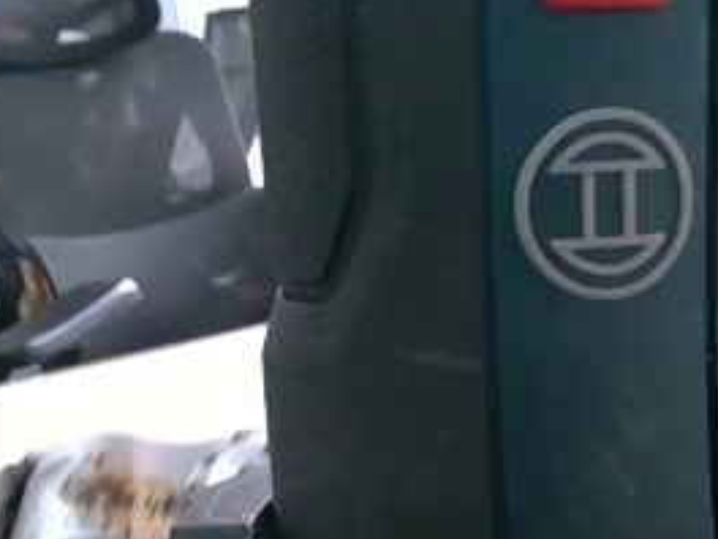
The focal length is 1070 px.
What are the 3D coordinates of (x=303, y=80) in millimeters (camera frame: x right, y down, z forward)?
(-3, -12, 68)

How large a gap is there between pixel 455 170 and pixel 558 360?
13mm

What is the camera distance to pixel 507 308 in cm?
6.4

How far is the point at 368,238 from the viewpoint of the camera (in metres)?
0.07

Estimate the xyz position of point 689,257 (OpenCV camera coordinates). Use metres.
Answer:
(0.020, -0.001, 0.064)

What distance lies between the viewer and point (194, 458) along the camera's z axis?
11.95 inches

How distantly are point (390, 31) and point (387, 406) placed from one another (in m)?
0.02

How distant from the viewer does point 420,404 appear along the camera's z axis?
66 mm

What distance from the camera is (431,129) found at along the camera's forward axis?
6.4 cm

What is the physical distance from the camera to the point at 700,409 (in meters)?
0.07

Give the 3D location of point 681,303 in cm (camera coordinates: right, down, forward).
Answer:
(2.0, 0.2, 6.4)

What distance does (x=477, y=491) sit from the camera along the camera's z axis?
0.07m

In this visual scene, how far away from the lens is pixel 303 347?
0.233ft

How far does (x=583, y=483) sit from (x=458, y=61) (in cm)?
2.6

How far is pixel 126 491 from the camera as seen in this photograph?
0.970 feet

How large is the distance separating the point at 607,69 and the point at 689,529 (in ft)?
0.10
